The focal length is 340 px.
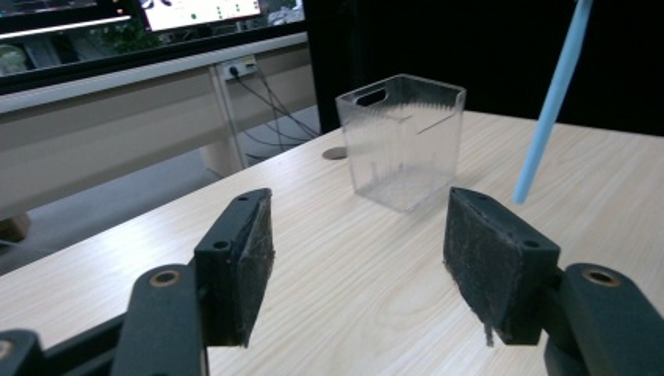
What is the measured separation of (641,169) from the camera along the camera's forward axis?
0.368 m

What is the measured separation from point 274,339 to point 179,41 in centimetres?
174.0

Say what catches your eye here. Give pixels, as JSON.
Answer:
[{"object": "handle", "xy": [552, 99]}]

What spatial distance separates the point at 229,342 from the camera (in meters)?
0.073

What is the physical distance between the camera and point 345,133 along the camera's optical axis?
362 millimetres

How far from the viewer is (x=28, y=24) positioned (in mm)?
1345

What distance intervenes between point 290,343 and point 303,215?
0.532 ft

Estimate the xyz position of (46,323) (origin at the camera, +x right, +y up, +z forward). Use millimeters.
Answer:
(-242, -114, 285)

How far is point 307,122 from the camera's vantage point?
1884mm

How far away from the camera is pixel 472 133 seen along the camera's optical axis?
512mm

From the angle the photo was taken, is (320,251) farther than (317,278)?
Yes

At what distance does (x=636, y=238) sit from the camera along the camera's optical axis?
0.281 m

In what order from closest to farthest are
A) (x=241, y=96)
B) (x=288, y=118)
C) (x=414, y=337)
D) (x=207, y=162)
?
(x=414, y=337) → (x=241, y=96) → (x=288, y=118) → (x=207, y=162)

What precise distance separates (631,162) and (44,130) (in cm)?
154.4

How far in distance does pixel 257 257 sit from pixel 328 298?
0.648 feet

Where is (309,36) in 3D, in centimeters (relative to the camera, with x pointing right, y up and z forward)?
(-8.9, 58.7, 131.5)

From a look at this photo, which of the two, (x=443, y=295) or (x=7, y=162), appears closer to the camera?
(x=443, y=295)

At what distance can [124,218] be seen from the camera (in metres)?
1.687
